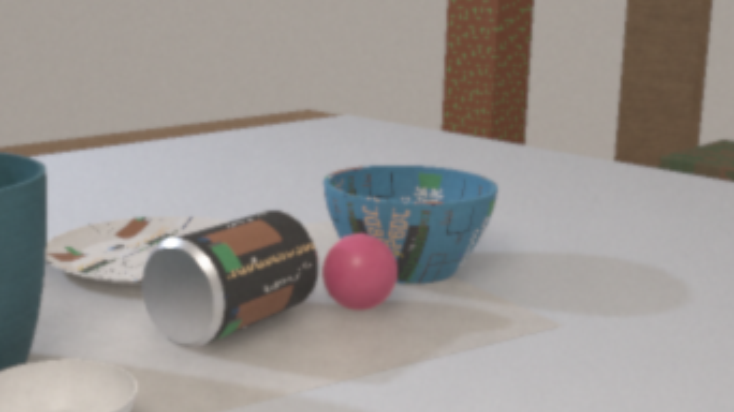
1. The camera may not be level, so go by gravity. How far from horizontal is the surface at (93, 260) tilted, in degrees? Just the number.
0
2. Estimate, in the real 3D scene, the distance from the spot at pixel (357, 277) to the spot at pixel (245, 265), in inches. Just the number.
3.7
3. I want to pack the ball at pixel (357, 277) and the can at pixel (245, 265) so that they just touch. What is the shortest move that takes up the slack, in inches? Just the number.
0.2
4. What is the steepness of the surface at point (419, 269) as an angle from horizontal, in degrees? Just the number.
57
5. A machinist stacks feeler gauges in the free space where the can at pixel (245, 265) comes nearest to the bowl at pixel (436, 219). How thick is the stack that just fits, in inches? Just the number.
2.5
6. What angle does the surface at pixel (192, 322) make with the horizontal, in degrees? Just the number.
90
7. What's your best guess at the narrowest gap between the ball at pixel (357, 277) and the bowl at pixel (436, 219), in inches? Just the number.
0.6
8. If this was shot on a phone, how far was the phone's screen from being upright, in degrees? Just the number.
14
